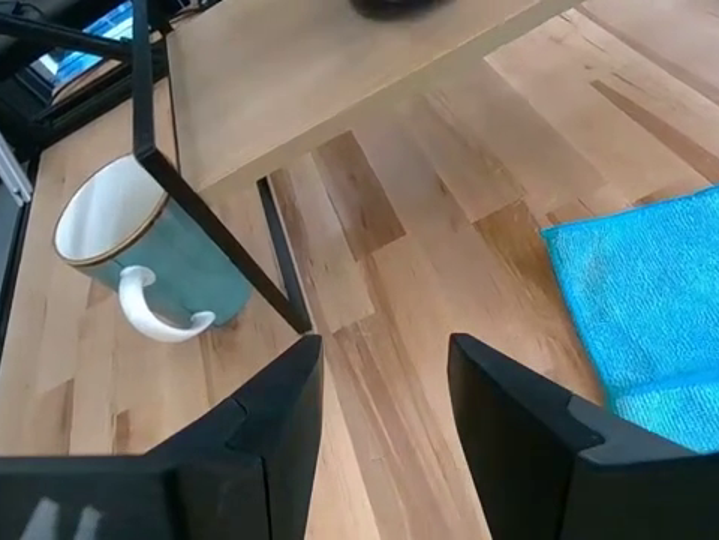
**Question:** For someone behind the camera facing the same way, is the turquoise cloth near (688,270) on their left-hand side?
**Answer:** no

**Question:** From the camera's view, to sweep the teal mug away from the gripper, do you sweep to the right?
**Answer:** no

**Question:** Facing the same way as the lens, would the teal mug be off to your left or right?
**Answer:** left

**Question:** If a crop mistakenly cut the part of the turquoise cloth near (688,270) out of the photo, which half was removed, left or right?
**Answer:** right

